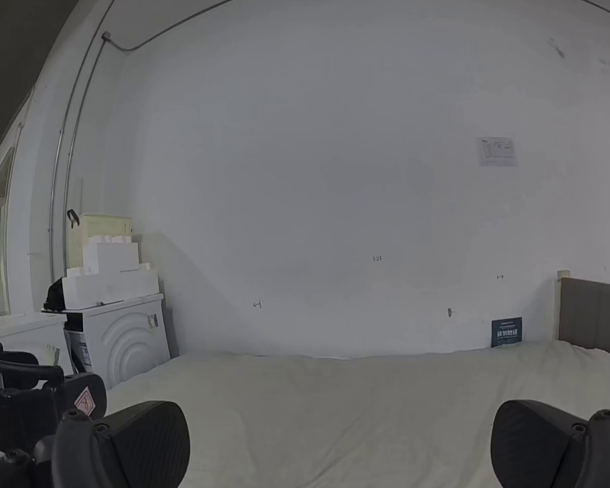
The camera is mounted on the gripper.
Question: Give me the depth of the point at (314, 465).
A) 0.476 m
B) 1.015 m
Answer: A

Question: Is it the point at (512, 338) or the point at (199, 479) that's farther from the camera?
A) the point at (512, 338)
B) the point at (199, 479)
Answer: A

Question: Tell me which of the point at (376, 384) and the point at (147, 228) sits nearer to the lens.
A) the point at (376, 384)
B) the point at (147, 228)
Answer: A

Question: Estimate depth: the point at (492, 293).
A) 1.095 m
B) 0.609 m
Answer: A

Question: In this picture, how far from the camera is the point at (331, 240)?
A) 0.766 m
B) 0.253 m
C) 0.441 m
D) 1.332 m
Answer: D

Question: For the log: distance between the point at (314, 465) and the point at (376, 384)?
A) 0.447 m
B) 0.134 m
C) 0.200 m
D) 0.299 m
Answer: A

